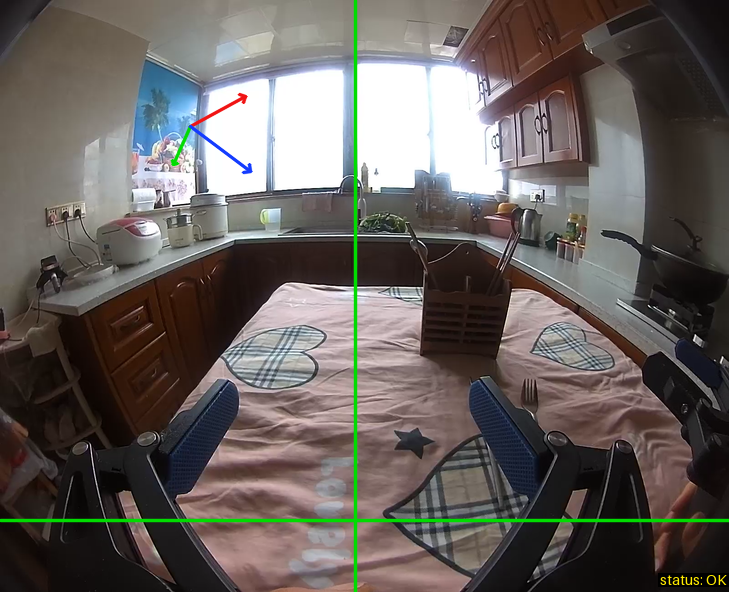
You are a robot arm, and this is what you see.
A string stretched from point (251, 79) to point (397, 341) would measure 2560 mm.
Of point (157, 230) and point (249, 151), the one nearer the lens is point (157, 230).
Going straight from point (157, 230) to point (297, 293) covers 898 mm.
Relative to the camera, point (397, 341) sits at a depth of 498 mm.
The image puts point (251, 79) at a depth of 1789 mm.
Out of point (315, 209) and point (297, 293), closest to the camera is point (297, 293).
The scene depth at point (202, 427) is 77 mm.
